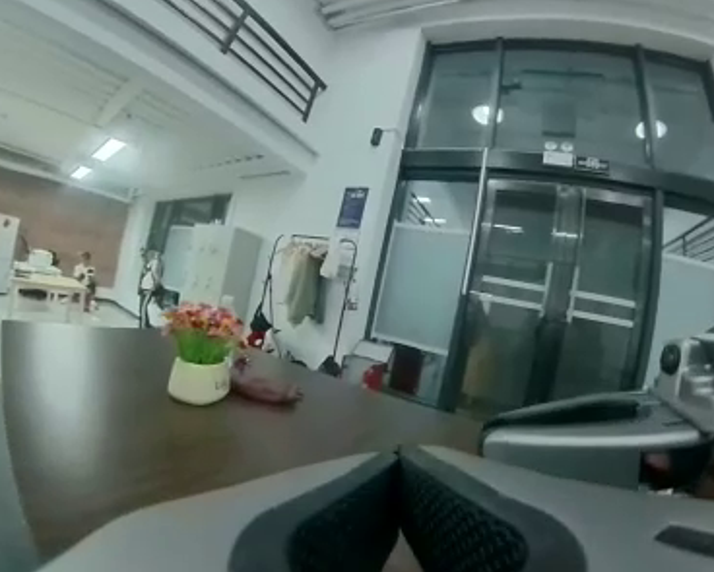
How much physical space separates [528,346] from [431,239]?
143.3 centimetres

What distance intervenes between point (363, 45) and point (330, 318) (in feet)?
12.009

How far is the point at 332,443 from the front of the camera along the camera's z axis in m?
0.483

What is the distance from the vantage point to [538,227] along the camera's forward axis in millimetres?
2418

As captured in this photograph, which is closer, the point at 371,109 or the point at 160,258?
the point at 371,109

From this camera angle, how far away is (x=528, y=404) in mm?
2230

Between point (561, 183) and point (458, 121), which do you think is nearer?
point (561, 183)

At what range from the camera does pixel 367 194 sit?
302.4cm

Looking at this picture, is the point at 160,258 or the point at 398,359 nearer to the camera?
the point at 398,359

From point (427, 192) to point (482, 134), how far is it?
903mm

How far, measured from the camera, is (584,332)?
2.087 metres

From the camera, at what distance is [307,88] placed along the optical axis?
135.06 inches

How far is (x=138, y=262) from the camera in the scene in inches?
222.03

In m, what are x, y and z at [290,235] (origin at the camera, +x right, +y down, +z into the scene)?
(-0.738, -0.557, 3.221)

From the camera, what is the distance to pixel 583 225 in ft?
7.254

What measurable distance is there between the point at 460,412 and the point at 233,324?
2.558 m

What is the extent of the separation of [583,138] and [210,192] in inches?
209.47

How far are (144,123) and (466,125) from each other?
3874 mm

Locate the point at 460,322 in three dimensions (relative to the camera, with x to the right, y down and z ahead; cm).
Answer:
(96.9, 34.1, 261.1)

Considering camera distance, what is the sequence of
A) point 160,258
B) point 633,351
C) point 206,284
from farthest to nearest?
point 160,258 > point 206,284 > point 633,351

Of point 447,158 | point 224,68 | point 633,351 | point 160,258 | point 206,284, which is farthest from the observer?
point 160,258

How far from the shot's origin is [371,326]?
3.148m

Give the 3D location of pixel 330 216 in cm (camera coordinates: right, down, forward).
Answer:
(-29.3, -76.9, 321.8)
